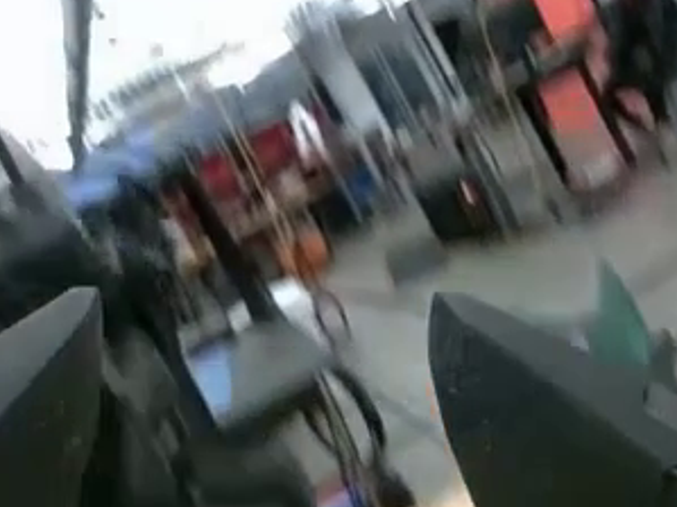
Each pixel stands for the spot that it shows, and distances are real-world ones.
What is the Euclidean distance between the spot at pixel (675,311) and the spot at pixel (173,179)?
Approximately 2.50 m.
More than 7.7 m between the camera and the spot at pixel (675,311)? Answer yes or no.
No.
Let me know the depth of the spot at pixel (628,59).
The depth is 5.43 m.
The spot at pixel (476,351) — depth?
The spot at pixel (476,351) sits about 0.10 m away.
